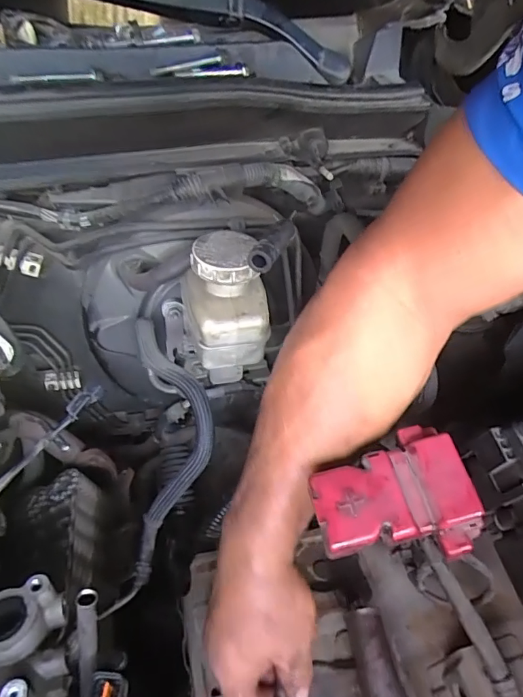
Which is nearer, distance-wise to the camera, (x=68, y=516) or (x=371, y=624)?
(x=371, y=624)

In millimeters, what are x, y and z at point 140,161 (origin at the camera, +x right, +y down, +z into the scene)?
(-109, -169, 431)

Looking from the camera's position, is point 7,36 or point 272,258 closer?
point 272,258

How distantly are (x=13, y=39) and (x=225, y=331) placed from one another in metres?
0.294

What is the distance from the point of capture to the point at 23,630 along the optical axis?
33.9 cm

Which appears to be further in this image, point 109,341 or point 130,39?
point 109,341

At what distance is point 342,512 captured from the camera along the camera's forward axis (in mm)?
288

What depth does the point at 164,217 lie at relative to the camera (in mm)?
452

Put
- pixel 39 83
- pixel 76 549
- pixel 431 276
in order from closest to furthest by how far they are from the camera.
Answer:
pixel 431 276 → pixel 39 83 → pixel 76 549

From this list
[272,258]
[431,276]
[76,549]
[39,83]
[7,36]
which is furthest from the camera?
[76,549]

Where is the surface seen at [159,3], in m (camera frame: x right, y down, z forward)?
(-0.090, -0.305, 0.421)

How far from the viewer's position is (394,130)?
0.498 metres

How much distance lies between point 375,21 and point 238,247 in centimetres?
37.9

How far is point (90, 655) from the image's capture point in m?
0.320

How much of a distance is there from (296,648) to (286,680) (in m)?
0.035

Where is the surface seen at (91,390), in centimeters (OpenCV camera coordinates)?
(-16.3, 4.1, 45.6)

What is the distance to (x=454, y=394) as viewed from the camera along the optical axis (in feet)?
1.451

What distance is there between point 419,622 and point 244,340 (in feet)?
0.983

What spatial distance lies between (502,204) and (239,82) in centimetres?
26.6

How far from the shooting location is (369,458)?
30.5 cm

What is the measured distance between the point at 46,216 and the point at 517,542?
18.87 inches

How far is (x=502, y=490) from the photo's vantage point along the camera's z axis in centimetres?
34.0

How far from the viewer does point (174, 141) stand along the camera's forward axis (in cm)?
43.1
